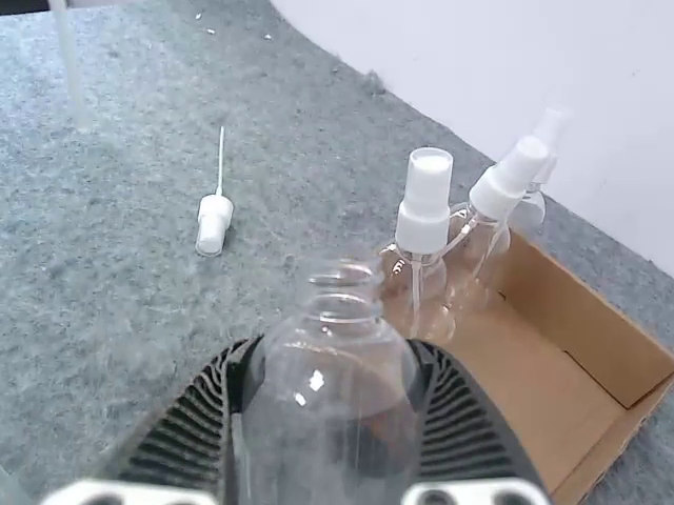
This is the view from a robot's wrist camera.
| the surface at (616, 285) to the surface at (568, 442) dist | 6.7 inches |
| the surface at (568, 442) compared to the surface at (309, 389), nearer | the surface at (309, 389) |
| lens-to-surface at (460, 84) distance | 19.3 inches |
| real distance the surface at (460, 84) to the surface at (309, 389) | 17.8 inches |
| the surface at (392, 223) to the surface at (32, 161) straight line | 11.0 inches |
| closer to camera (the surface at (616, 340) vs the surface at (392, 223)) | the surface at (616, 340) |
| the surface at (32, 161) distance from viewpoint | 14.0 inches |
